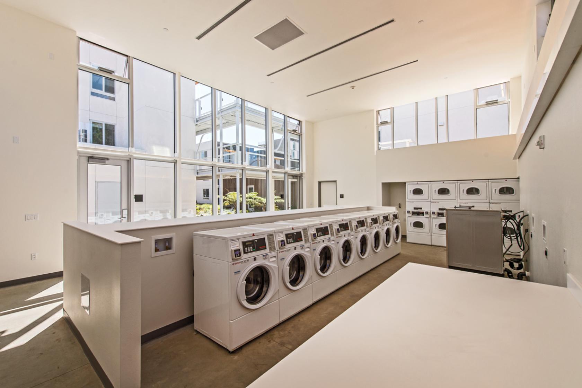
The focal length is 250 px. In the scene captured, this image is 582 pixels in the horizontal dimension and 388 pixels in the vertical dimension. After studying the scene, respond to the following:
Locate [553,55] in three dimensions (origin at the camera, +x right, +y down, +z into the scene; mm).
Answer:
(1436, -754, 1346)

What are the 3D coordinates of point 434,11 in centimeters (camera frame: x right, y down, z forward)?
(219, -279, 376)

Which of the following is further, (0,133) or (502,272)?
(0,133)

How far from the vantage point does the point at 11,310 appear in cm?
292

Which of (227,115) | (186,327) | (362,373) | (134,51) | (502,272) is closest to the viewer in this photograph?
(362,373)

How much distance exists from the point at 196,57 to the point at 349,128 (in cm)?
555

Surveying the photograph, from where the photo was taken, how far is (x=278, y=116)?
8.64 metres

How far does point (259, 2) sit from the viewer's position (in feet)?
11.7

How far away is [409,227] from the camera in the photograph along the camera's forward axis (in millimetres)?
6977

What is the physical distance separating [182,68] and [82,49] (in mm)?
1726

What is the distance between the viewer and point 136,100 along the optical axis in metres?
5.29

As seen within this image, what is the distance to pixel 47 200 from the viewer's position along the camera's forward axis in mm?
4031

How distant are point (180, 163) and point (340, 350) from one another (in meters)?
5.97

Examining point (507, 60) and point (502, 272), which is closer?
point (502, 272)

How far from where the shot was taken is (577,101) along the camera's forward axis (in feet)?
4.23

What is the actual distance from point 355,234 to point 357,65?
12.3ft

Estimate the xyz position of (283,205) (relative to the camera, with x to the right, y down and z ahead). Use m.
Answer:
(-0.27, 0.41, 9.02)

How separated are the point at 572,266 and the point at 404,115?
744 centimetres

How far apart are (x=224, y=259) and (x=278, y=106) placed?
6.71 metres

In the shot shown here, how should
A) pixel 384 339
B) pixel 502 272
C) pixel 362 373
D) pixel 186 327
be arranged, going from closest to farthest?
pixel 362 373 → pixel 384 339 → pixel 502 272 → pixel 186 327

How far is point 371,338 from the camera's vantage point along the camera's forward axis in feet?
2.74

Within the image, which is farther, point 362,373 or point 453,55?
point 453,55

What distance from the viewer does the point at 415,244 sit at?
6762 millimetres
